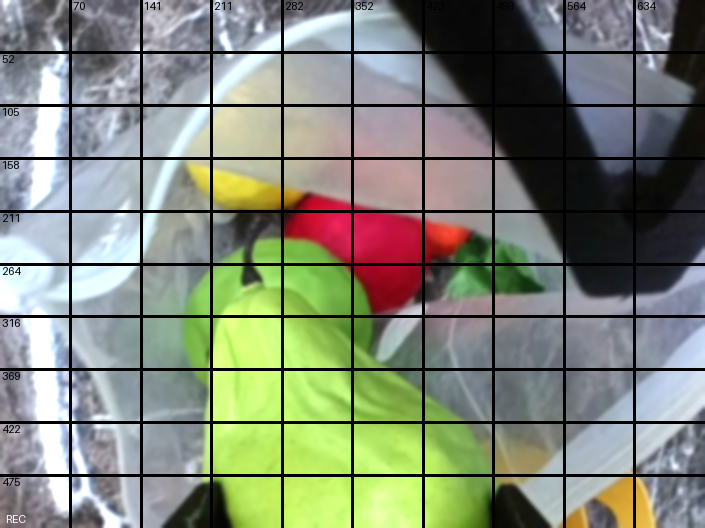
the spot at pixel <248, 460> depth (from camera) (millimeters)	87
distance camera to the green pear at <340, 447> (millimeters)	83
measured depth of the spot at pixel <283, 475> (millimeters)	83
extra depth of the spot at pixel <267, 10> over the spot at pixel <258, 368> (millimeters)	207
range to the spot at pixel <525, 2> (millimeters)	370
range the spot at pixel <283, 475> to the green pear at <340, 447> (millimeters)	12
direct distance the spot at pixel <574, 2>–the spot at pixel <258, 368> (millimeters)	454
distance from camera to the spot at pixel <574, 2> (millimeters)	387
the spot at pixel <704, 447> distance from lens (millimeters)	405
